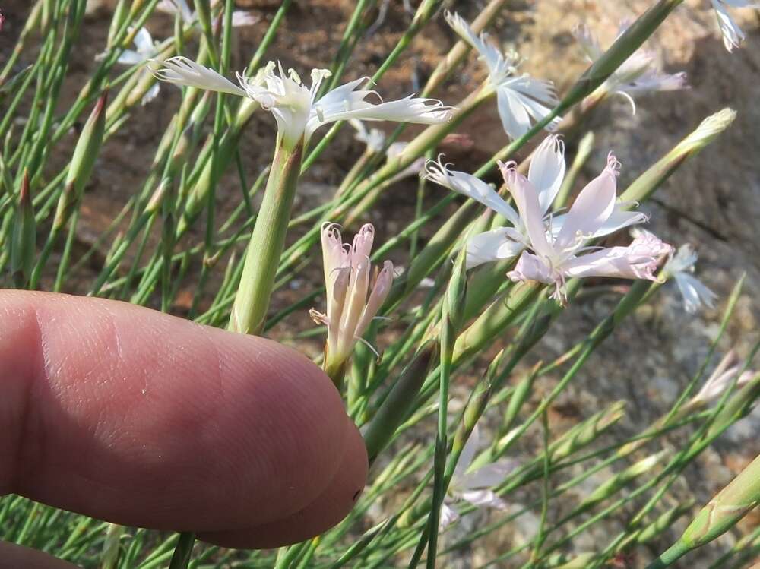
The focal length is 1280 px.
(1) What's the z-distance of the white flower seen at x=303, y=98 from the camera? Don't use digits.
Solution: eleven centimetres
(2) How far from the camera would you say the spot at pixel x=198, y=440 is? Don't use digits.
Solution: ten centimetres
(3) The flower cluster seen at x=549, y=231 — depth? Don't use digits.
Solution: twelve centimetres
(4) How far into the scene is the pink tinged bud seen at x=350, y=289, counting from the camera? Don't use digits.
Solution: ten centimetres
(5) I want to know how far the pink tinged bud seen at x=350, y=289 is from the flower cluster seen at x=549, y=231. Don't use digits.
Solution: two centimetres
